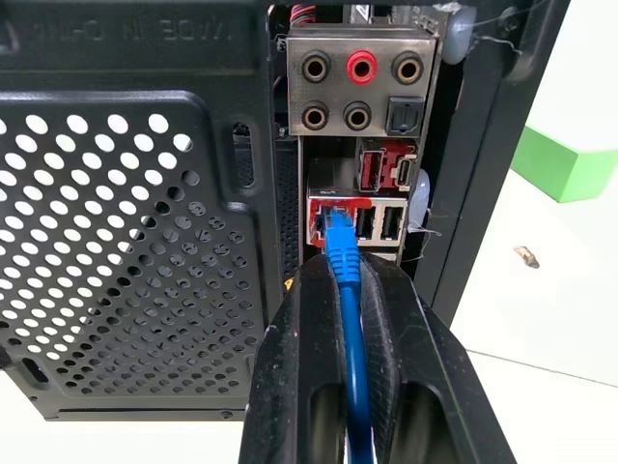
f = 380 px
So how far away from us is the red-framed port at [316, 206] in this picture in centimetres?
Answer:
12.4 cm, roughly.
At what distance from the camera does the surface at [70, 118] appear in centimetres?
Answer:
About 9.2 cm from the camera.
Using depth, how far is the surface at [355, 45] from the red-framed port at [316, 206] in centimetres?
Answer:
~4.9 cm
Please identify which of the surface at [360, 213] and the surface at [270, 78] is nearest the camera.
Answer:
The surface at [270, 78] is in front.
Quick one: depth of the surface at [114, 165] in centimetres?
Answer:
Roughly 10.1 cm.
Depth estimate for the surface at [355, 45], please. I need it in centimetres.
Answer:
I'd say 9.7 cm.
Could you check which is nearer to the camera, the surface at [351, 274] or the surface at [86, 349]?
Answer:
The surface at [351, 274] sits closer.
